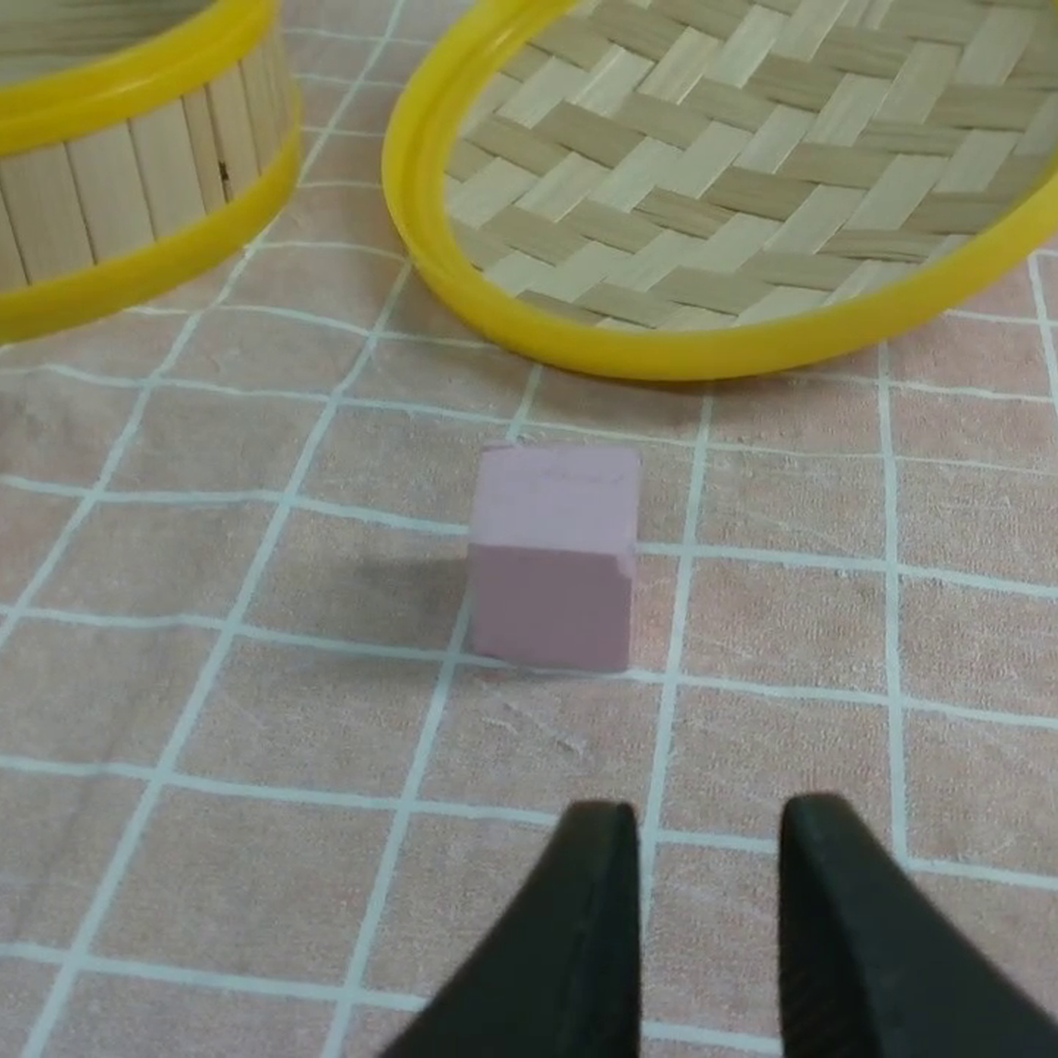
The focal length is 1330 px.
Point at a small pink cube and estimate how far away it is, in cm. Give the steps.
Pixel: (554, 501)
Edge pixels: (546, 668), (558, 446)
Span in pixels = sqrt((558 - 546)**2 + (668 - 446)**2) = 222 px
True span ~ 4.8 cm
Distance = focal length * true span / span in pixels = 1330 * 4.8 / 222 = 28.8 cm
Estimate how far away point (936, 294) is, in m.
0.334
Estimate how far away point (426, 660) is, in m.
0.289
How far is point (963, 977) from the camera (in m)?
0.084
